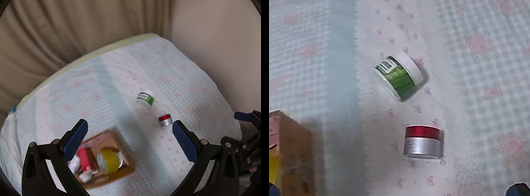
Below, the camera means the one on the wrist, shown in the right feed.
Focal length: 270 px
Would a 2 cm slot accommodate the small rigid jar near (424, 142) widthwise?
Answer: No.
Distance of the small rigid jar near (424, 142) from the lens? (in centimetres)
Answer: 35.8 cm.
